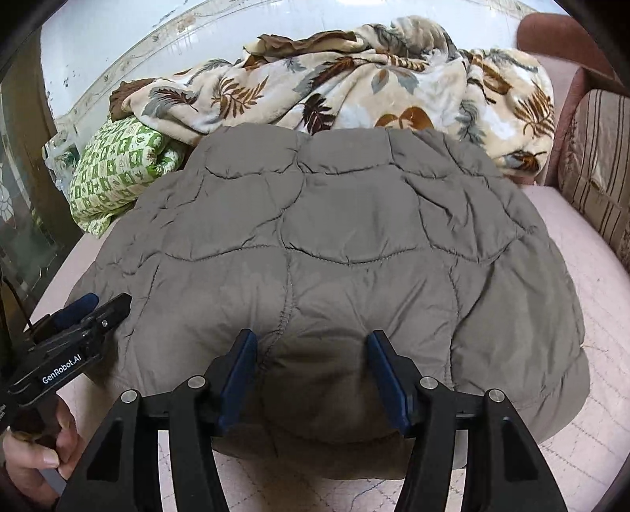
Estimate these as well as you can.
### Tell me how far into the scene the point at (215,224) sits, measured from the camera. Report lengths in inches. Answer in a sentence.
The point at (215,224) lies at roughly 6.4 in from the camera.

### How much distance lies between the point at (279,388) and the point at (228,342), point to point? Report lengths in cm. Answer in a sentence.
In the real scene, the point at (279,388) and the point at (228,342) are separated by 3.5 cm, point to point.

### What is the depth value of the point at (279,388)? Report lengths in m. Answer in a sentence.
The estimated depth of the point at (279,388) from the camera is 0.101 m.

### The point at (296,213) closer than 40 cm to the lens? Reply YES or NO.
YES

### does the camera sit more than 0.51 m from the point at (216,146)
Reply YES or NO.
NO

